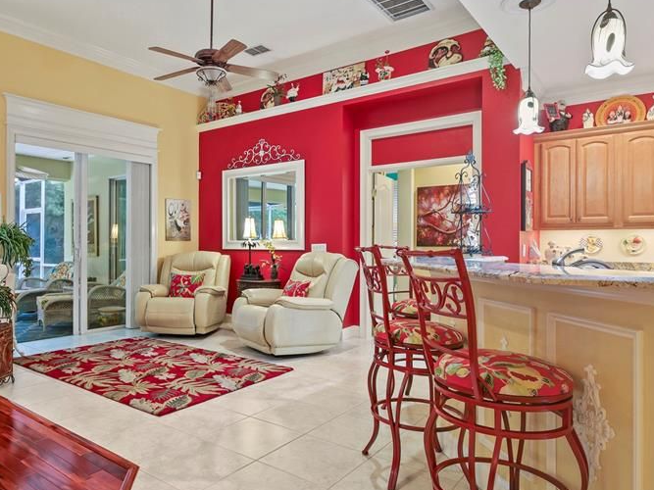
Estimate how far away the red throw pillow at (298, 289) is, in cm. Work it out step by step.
Edge pixels: (283, 288), (309, 289)
Actual span ≈ 29.5 cm
Span in pixels = √((309 - 283)² + (289 - 288)²) = 26 px
Focal length ≈ 460 px
Distance from the camera = focal length · actual span / span in pixels = 460 · 29.5 / 26 = 521.9 cm
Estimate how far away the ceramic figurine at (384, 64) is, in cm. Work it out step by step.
Edge pixels: (385, 50), (385, 80)
Actual span ≈ 33.8 cm
Span in pixels = 80 - 50 = 30 px
Distance from the camera = focal length · actual span / span in pixels = 460 · 33.8 / 30 = 518.3 cm
